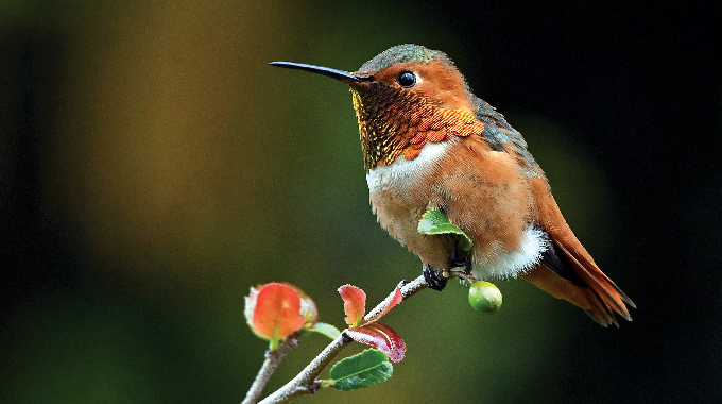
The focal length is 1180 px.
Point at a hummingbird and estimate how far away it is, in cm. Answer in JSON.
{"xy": [464, 181], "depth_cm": 19.0}
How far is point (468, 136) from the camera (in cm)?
19.3
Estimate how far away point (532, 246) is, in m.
0.200
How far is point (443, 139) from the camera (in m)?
0.190
